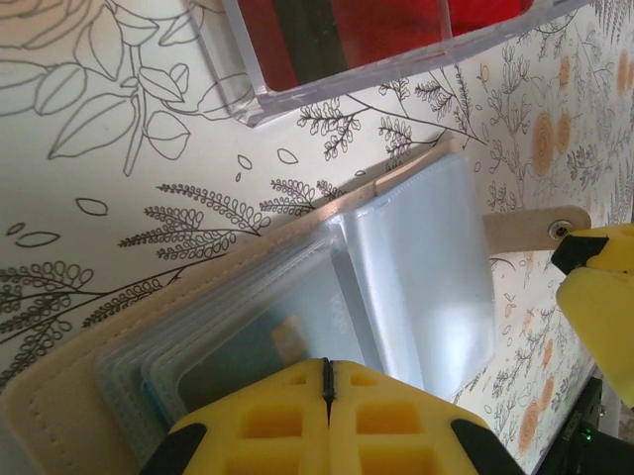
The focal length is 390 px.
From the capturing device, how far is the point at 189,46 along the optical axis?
8.1cm

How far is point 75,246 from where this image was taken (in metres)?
0.071

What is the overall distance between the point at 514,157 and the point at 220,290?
182 millimetres

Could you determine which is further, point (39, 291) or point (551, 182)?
point (551, 182)

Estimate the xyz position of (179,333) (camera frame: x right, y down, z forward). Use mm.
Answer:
(-30, 20, 81)

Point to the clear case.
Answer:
(417, 59)

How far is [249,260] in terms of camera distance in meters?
0.097

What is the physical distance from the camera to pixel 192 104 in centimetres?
8.3

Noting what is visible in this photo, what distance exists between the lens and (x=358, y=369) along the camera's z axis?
83 mm

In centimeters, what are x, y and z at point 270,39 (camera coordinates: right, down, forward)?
(-1.0, -4.1, 7.9)

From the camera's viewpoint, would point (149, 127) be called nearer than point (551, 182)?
Yes

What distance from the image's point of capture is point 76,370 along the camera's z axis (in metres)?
0.073

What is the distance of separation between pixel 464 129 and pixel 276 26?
0.112 meters

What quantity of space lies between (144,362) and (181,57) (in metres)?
0.063

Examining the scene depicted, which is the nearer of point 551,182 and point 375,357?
point 375,357

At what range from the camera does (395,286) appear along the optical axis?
0.429ft

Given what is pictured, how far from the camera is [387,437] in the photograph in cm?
5.8

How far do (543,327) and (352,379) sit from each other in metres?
0.256
